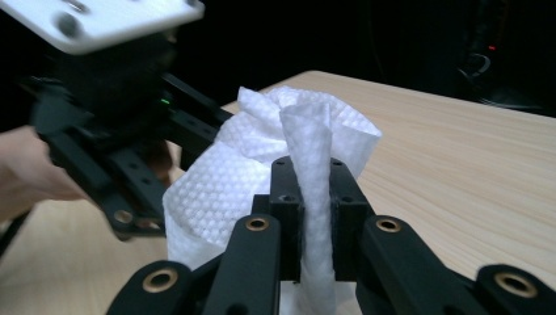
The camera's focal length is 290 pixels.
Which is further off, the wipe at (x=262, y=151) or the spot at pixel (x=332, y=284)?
Seen from the camera, of the wipe at (x=262, y=151) and the spot at pixel (x=332, y=284) the further one is the wipe at (x=262, y=151).
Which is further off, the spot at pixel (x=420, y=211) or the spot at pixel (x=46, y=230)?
Seen from the camera, of the spot at pixel (x=420, y=211) and the spot at pixel (x=46, y=230) the further one is the spot at pixel (x=46, y=230).
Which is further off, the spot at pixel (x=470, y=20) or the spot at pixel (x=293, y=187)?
Seen from the camera, of the spot at pixel (x=470, y=20) and the spot at pixel (x=293, y=187) the further one is the spot at pixel (x=470, y=20).
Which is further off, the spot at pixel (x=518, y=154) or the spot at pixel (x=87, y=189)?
Seen from the camera, of the spot at pixel (x=518, y=154) and the spot at pixel (x=87, y=189) the further one is the spot at pixel (x=518, y=154).
